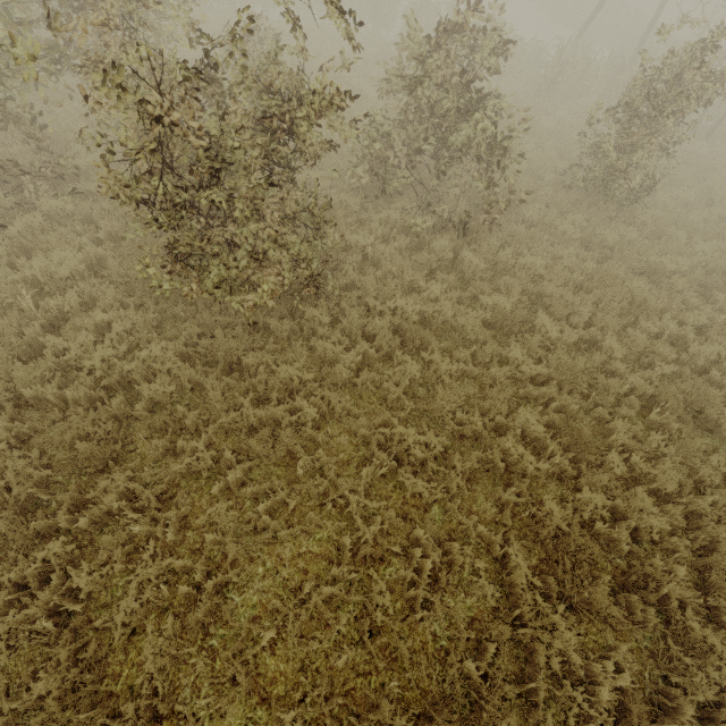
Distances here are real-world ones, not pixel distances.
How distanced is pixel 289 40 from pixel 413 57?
452 inches

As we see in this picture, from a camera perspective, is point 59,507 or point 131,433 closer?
point 59,507

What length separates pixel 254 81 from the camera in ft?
13.2

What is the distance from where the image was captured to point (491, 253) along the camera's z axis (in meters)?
8.02

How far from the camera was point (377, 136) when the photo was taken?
24.5ft

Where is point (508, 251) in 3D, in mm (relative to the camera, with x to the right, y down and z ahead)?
(3231, -2477, 8047)

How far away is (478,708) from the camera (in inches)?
146

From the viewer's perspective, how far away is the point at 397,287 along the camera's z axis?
701cm

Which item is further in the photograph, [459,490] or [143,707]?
[459,490]

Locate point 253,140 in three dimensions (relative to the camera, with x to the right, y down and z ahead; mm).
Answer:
(-1129, -2299, 3744)

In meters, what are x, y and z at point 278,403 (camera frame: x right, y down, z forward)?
(-1.29, 0.61, 5.53)

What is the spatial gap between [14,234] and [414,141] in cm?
729

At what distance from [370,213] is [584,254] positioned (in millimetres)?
5253

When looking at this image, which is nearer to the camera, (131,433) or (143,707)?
(143,707)

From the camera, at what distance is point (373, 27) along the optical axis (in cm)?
1895

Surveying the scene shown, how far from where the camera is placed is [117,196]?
3410mm

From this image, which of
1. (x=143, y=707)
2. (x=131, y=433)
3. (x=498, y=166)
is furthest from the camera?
(x=498, y=166)

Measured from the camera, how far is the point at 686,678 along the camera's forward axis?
3756 millimetres

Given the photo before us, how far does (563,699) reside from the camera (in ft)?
12.6

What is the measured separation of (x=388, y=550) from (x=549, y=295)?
6.05m

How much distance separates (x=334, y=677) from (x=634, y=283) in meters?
8.96

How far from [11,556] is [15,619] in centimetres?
80

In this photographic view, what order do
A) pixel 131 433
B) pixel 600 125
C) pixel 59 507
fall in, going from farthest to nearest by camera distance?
pixel 600 125, pixel 131 433, pixel 59 507
